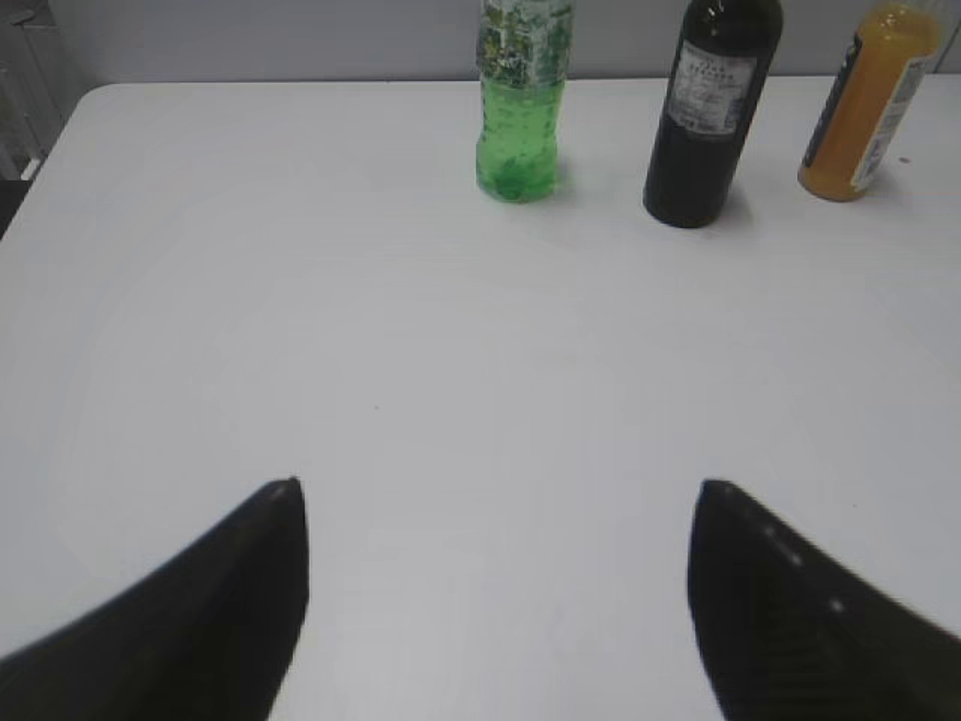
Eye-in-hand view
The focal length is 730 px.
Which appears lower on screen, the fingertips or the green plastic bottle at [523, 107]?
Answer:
The fingertips
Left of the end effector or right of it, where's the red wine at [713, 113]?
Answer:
Right
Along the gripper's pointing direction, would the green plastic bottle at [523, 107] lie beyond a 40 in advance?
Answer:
No
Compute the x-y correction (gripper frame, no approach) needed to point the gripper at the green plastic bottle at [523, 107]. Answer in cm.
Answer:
2.0 cm to the right, then 4.6 cm up
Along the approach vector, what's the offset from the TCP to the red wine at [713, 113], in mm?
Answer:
365 mm
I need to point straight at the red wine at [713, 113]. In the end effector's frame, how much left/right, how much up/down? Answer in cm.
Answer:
13.4 cm to the right, then 4.4 cm up
